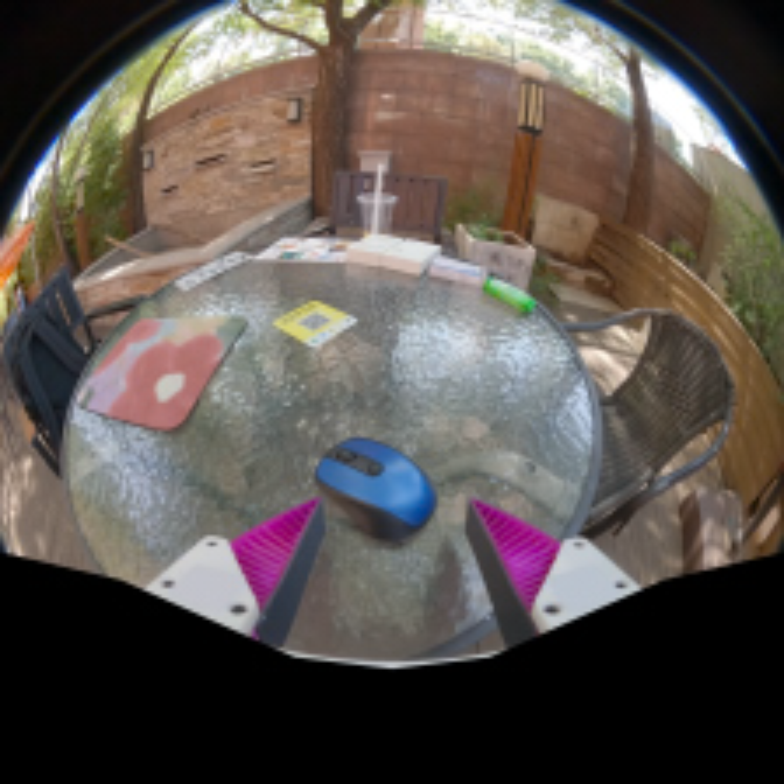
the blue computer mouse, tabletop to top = 32 mm
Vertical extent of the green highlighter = 23 mm
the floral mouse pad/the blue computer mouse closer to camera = the blue computer mouse
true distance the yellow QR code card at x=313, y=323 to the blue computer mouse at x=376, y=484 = 258 mm
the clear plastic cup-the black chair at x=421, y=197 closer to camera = the clear plastic cup
